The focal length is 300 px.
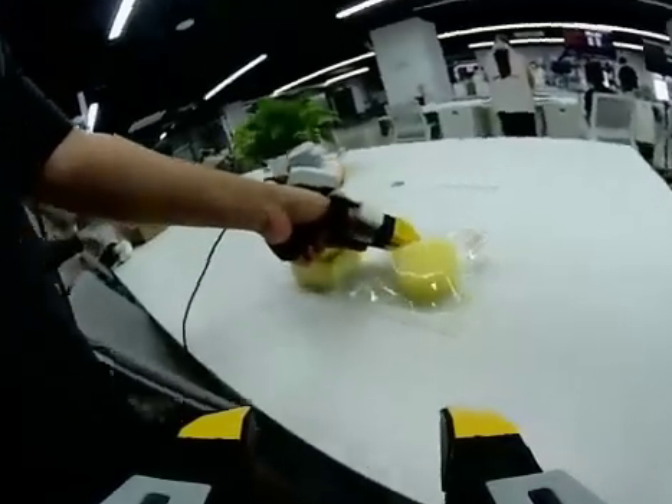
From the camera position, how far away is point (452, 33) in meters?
4.594

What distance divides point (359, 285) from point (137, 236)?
4.261ft

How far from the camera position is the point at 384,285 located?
378mm

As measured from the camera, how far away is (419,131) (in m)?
3.179

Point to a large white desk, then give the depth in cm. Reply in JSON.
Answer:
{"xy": [574, 297], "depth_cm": 24.5}

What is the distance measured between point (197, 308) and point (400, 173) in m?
0.640

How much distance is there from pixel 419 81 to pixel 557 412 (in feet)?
18.908

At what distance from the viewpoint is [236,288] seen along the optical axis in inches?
20.02

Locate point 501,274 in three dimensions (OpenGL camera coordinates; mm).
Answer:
(196, -23, -323)

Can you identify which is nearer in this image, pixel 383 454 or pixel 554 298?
pixel 383 454

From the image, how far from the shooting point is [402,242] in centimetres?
37.9

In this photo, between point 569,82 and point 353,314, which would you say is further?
point 569,82

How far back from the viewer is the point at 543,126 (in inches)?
88.03

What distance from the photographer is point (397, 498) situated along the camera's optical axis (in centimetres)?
15.4

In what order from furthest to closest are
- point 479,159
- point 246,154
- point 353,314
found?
1. point 246,154
2. point 479,159
3. point 353,314

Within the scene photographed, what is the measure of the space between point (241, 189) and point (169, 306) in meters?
0.382

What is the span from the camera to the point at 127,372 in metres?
0.179

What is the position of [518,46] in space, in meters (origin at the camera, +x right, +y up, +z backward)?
(3.268, 3.906, -3.886)
